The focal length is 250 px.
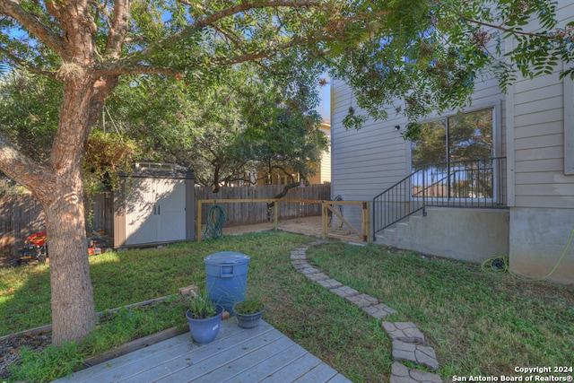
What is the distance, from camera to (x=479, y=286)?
11.5ft

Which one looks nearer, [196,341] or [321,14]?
[196,341]

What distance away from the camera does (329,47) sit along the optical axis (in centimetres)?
281

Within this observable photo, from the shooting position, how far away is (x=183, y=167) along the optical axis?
6.88 metres

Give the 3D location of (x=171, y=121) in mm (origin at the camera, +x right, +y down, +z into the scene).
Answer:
(-2347, -1424, 5172)

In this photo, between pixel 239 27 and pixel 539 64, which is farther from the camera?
pixel 239 27

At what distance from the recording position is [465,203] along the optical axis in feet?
16.8

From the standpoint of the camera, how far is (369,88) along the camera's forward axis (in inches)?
141

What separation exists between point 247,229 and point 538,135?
25.5 feet

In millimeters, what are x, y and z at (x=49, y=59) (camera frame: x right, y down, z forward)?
(-3537, -1966, 3787)

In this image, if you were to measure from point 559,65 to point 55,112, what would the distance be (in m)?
7.61

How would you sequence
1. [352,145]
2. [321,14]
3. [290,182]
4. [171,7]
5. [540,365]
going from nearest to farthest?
[540,365]
[321,14]
[171,7]
[352,145]
[290,182]

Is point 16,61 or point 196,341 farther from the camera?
point 16,61

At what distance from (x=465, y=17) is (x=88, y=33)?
10.9 feet

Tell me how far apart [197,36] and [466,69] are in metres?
2.71

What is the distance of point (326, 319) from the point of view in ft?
8.81

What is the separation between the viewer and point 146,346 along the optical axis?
215 centimetres

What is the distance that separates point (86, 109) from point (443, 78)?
145 inches

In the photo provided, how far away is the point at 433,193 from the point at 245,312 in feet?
17.0

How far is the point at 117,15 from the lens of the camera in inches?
103

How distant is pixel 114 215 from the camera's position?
575 cm

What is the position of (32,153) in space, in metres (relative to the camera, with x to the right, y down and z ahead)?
(-6.69, -0.99, 6.68)

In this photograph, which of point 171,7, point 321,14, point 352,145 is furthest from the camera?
point 352,145
